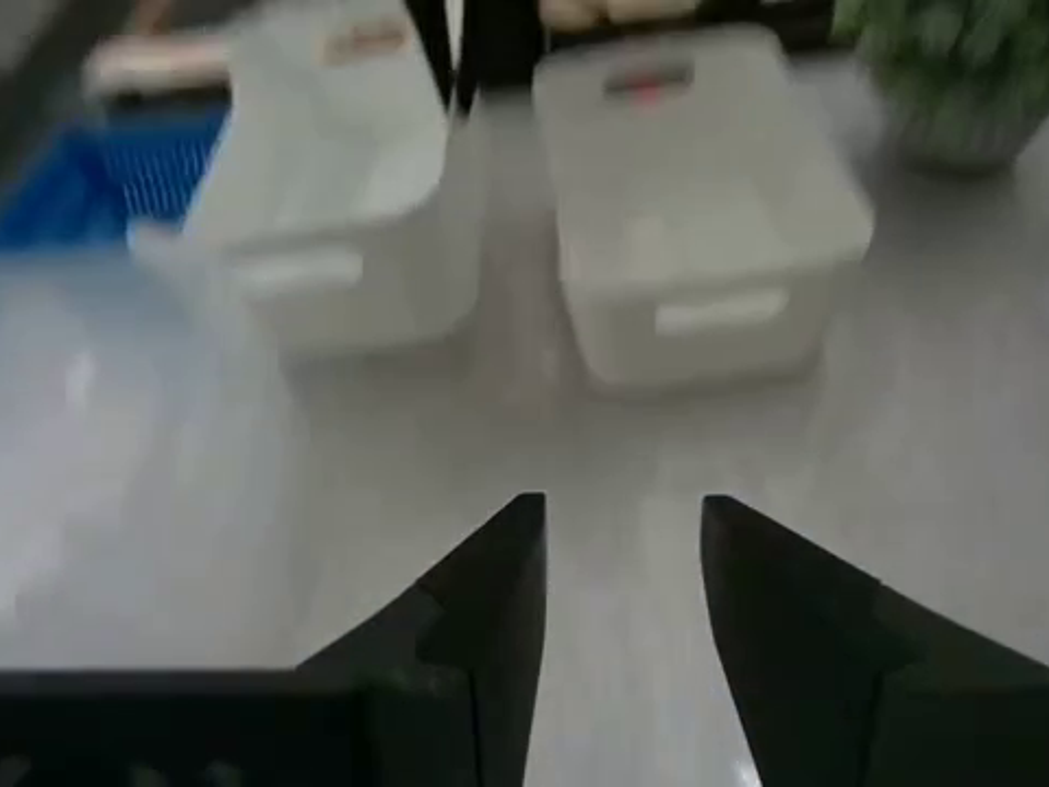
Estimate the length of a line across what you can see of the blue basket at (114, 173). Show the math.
Actual size ≈ 7.5 cm
Edges: (96, 128), (108, 243)
Apparent size = √((108 - 96)² + (243 - 128)²) = 116 px
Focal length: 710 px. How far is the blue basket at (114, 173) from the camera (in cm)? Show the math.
Depth = focal length · actual size / apparent size = 710 · 7.5 / 116 = 45.9 cm
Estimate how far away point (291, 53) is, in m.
0.414
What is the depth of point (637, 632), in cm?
28.9
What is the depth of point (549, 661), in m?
0.287
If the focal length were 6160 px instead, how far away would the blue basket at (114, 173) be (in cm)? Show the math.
Depth = focal length · actual size / apparent size = 6160 · 7.5 / 116 = 398.3 cm
